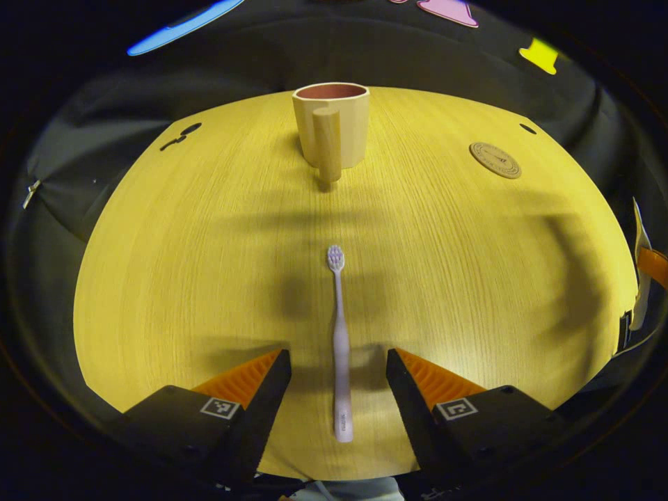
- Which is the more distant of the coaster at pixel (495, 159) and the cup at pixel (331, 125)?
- the coaster
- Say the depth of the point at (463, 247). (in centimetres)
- 17.9 centimetres
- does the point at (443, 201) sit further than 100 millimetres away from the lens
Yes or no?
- yes
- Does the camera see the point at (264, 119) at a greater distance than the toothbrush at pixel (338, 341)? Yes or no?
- yes
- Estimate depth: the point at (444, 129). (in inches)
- 11.2 inches
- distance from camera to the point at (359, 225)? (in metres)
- 0.194 metres
